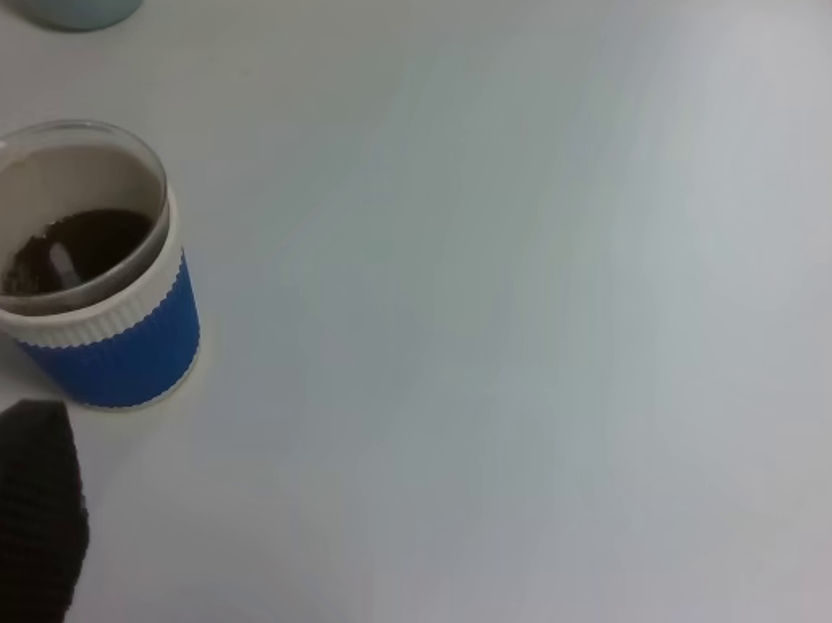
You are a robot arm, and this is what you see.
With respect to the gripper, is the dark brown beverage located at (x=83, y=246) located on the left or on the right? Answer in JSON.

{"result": "left"}

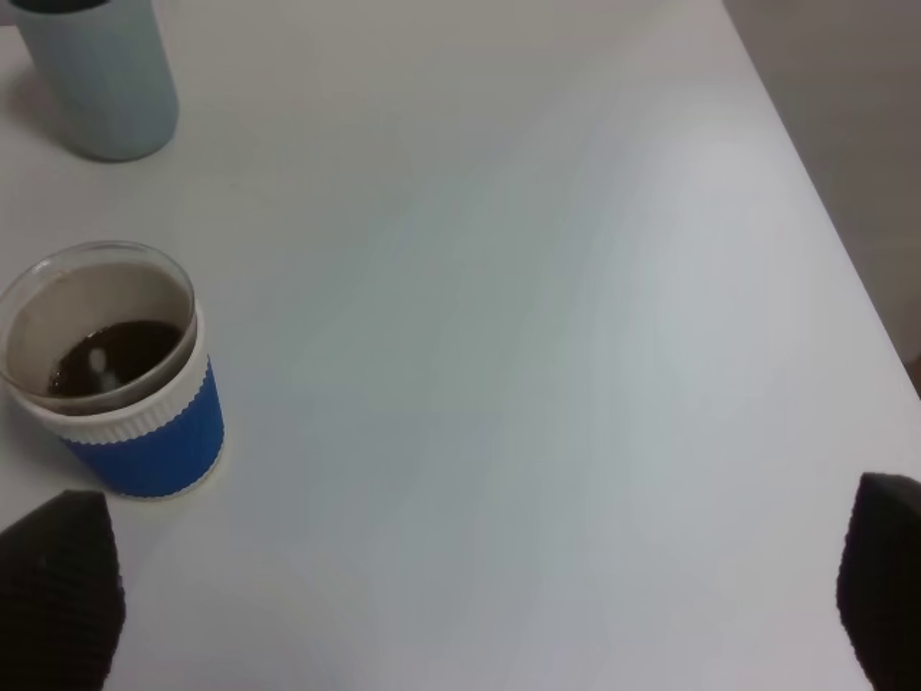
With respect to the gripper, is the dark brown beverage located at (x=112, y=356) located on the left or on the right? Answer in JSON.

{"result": "left"}

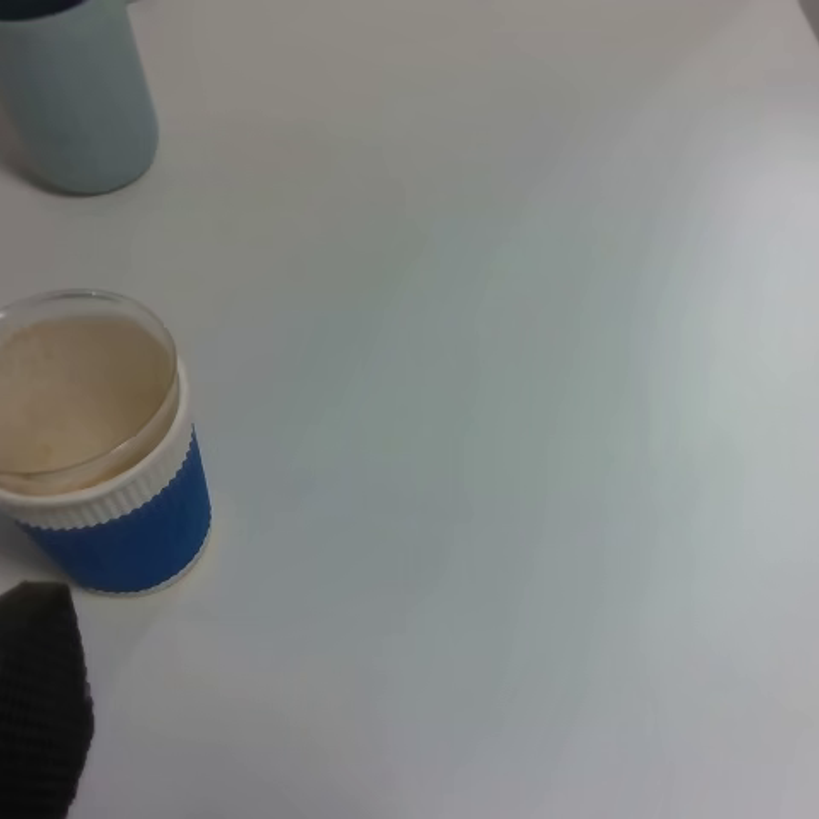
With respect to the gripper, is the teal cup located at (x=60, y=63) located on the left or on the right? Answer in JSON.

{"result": "left"}

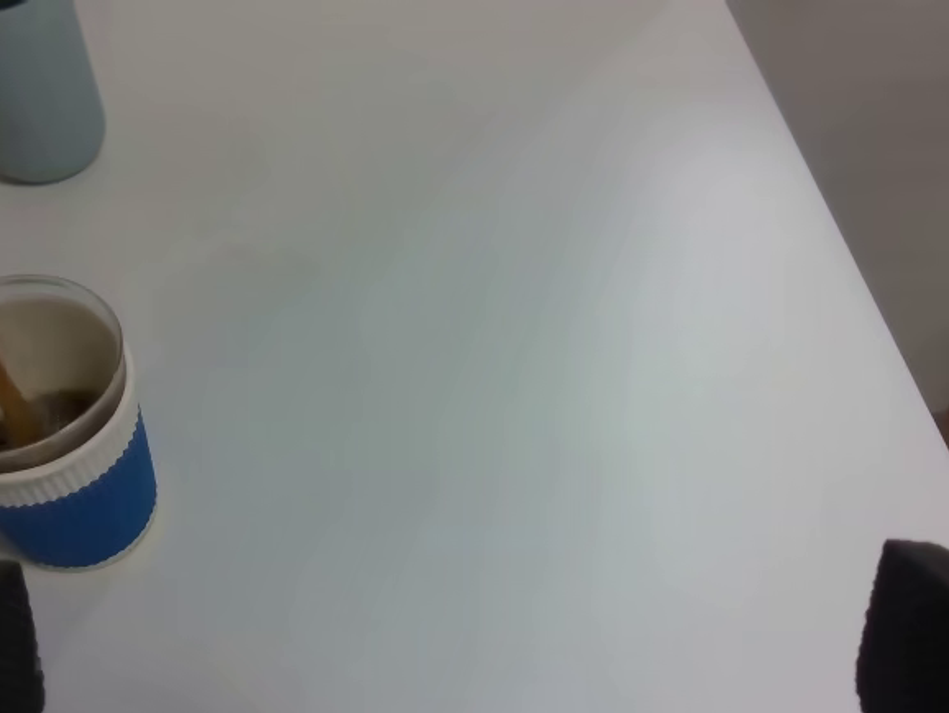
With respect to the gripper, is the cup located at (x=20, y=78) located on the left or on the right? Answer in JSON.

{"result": "left"}

